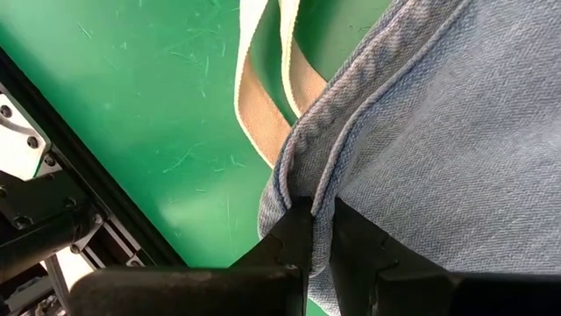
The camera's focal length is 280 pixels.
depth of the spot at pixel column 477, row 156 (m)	0.13
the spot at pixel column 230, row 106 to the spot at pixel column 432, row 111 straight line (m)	0.11
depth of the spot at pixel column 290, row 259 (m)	0.06
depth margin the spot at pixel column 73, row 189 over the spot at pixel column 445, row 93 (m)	0.07
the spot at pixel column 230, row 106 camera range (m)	0.17
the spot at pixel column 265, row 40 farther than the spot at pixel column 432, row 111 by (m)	0.02
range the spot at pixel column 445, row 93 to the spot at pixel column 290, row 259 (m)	0.11
